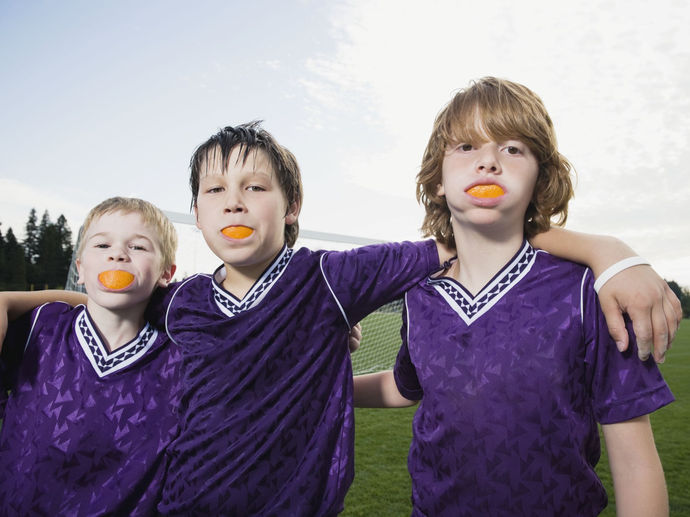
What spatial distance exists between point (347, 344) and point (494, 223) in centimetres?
56

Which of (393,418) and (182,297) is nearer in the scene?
(182,297)

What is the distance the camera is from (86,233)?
1.60 m

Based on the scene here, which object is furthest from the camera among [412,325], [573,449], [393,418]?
[393,418]

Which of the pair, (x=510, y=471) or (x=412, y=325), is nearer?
(x=510, y=471)

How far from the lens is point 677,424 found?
539 centimetres

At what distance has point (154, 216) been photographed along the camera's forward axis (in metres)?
1.62

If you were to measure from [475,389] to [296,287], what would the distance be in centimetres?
54

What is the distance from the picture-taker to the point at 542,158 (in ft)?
4.51

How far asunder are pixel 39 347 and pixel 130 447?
0.42 meters

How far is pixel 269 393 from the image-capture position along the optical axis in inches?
51.9

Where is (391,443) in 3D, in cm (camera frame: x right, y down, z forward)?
(42, 164, 451)

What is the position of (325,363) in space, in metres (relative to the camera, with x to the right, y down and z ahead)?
(-0.05, 0.29, 1.39)

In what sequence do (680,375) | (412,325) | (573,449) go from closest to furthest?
(573,449)
(412,325)
(680,375)

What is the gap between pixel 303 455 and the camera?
4.29ft

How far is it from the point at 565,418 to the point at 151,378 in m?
1.12

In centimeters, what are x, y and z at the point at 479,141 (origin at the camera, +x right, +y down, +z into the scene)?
(35, -30, 132)

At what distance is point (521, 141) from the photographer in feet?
4.29

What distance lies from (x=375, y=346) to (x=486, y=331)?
28.1 feet

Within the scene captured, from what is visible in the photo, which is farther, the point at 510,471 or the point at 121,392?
the point at 121,392

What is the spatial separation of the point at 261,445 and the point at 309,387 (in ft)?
0.61

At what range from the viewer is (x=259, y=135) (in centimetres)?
153

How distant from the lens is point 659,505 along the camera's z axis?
3.53 feet
